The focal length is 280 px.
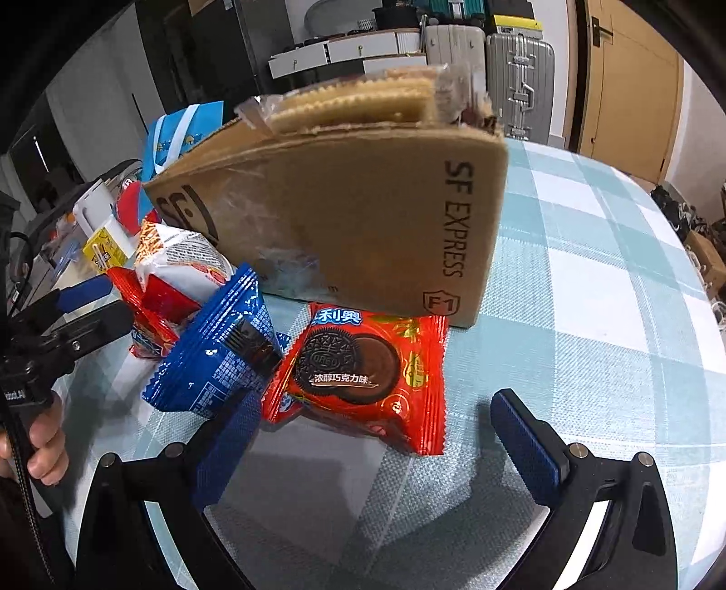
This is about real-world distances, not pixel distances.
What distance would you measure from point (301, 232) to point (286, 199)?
0.060ft

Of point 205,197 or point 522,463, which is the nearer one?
point 522,463

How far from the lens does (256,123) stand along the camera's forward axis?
0.079m

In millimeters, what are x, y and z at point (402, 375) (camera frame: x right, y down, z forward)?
(10, 25, 109)

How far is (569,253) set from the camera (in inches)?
6.66

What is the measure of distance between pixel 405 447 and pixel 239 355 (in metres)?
0.082

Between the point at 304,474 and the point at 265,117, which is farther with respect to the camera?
the point at 304,474

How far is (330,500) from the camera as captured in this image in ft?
0.335

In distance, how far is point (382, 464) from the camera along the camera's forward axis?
110 millimetres

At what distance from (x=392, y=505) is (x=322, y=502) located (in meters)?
0.031

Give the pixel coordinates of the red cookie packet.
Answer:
(364, 367)

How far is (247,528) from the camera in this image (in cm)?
9.4

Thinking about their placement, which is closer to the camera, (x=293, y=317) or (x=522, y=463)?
(x=522, y=463)

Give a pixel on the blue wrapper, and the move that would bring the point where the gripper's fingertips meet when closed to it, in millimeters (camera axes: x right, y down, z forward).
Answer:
(213, 358), offset (-64, -19, -35)

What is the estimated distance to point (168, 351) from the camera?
144 mm

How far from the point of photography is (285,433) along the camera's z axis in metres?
0.124

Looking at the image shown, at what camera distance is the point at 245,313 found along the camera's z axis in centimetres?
10.2

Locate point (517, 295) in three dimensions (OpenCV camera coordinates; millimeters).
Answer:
(86, -11, 154)

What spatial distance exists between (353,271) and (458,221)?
0.057 m

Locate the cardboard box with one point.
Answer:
(344, 213)
